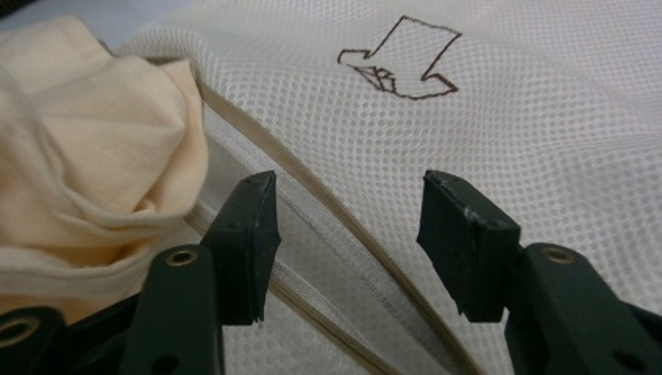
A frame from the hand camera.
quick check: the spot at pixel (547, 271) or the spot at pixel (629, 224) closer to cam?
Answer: The spot at pixel (547, 271)
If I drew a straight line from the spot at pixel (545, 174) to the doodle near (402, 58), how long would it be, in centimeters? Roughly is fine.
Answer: 9cm
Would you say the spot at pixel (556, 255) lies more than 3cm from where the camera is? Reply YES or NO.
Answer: YES
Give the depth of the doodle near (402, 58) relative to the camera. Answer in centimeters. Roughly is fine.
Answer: 17cm
